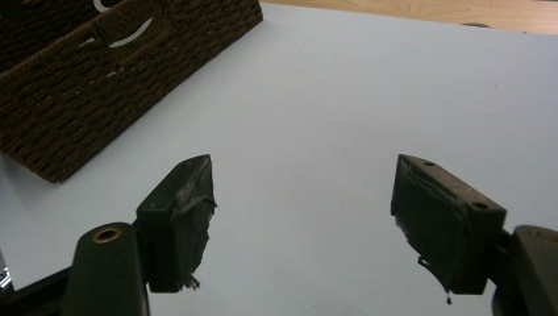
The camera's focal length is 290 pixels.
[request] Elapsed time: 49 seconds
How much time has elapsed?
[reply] 49 seconds have elapsed.
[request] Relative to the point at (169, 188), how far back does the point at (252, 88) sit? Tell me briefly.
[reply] 278 mm.
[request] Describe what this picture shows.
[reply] Two dark gripper fingers with worn, torn pads are held apart over a mostly empty pale surface, with part of a brown wicker basket at the upper left.
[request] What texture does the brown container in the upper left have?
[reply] It has a woven texture.
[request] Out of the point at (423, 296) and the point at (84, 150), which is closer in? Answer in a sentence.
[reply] The point at (423, 296) is closer.
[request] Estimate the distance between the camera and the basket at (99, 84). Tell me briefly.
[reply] Looks like 324 mm.
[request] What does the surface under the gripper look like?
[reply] It is a plain, pale white or light grey flat surface.
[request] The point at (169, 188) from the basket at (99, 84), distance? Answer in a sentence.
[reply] It's about 314 mm.
